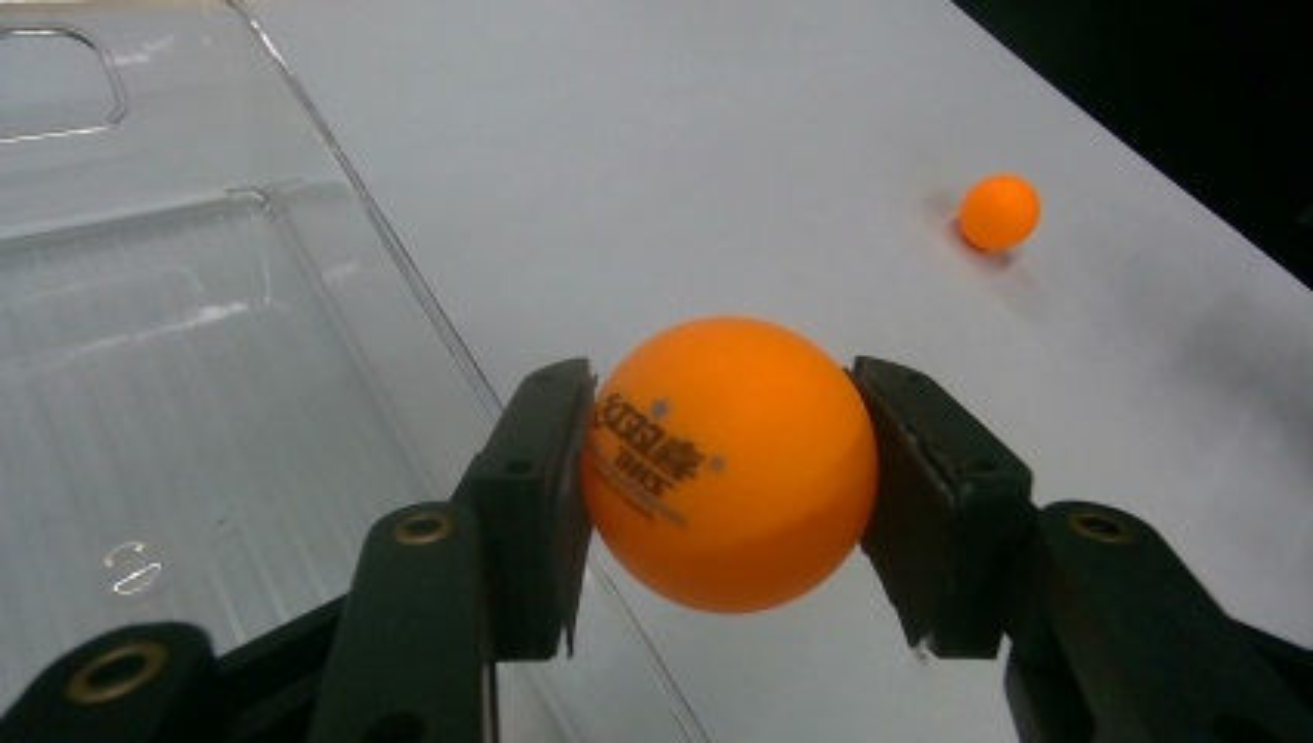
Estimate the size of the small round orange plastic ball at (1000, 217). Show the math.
Physical size: about 3.9 cm
Endpoints: (1000, 174), (1000, 249)
Size in the image = 249 - 174 = 75 px
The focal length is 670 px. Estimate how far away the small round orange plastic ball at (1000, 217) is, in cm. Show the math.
Depth = focal length * physical size / size in the image = 670 * 3.9 / 75 = 34.8 cm
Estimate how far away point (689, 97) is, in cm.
36.9
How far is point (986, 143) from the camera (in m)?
0.445
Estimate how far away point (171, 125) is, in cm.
25.3
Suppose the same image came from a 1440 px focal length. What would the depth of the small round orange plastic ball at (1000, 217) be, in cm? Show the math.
Depth = focal length * physical size / size in the image = 1440 * 3.9 / 75 = 74.9 cm
